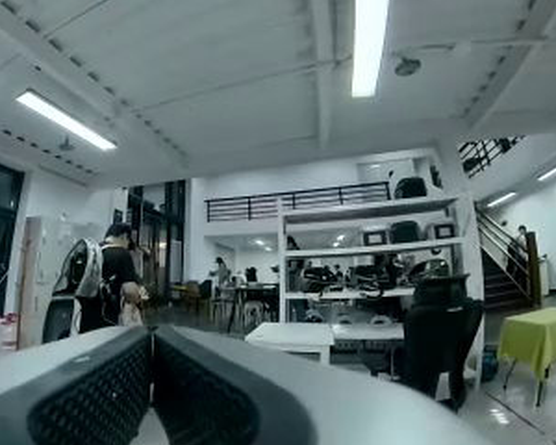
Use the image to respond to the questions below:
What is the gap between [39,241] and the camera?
264.0cm

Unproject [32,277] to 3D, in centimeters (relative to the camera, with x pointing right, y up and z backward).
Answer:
(-287.6, -78.5, -252.9)

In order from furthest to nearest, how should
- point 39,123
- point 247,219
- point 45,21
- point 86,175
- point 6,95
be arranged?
point 247,219
point 86,175
point 39,123
point 6,95
point 45,21

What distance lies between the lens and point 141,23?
1538mm

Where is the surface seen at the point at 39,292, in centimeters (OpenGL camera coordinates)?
(-284.9, -99.5, -263.4)

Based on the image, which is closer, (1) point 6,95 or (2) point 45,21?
(2) point 45,21

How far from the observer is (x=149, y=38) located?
5.552 feet

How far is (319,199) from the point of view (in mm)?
8509

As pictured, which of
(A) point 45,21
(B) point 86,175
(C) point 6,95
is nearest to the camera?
(A) point 45,21

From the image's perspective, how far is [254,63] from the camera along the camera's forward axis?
7.335ft

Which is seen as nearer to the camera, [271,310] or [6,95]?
[6,95]

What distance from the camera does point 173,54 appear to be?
1921 mm

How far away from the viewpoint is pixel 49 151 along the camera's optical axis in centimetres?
304.5

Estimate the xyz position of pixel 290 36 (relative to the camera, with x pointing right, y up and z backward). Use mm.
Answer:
(186, 1410, -1998)

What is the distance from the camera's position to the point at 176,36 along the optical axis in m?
1.752

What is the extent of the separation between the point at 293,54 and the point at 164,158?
81.44 inches

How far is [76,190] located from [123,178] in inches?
33.41

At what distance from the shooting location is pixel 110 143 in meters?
2.464

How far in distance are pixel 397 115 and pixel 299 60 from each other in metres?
1.691

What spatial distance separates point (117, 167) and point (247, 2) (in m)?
3.444

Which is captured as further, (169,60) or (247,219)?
(247,219)

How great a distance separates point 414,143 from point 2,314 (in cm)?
578.8

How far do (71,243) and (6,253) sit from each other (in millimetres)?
985
